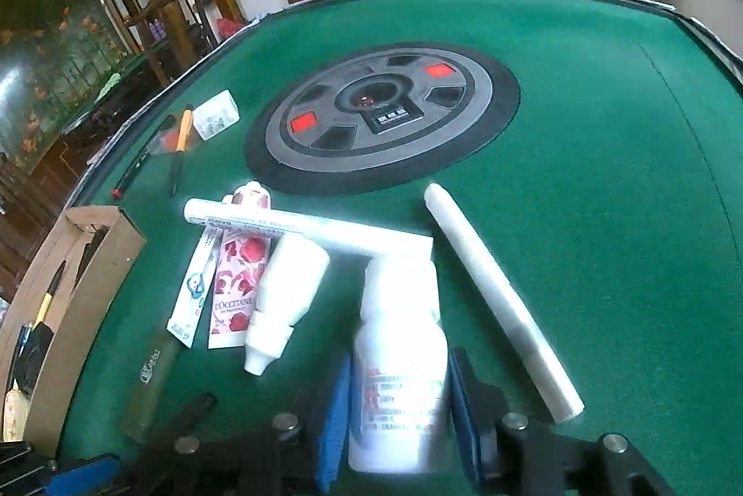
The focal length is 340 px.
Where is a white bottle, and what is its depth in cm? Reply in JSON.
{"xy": [398, 433], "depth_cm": 9.1}
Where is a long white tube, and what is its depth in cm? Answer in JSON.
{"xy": [511, 313], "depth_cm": 12.1}
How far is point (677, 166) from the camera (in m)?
0.152
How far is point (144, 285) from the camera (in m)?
0.190
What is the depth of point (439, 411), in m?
0.096
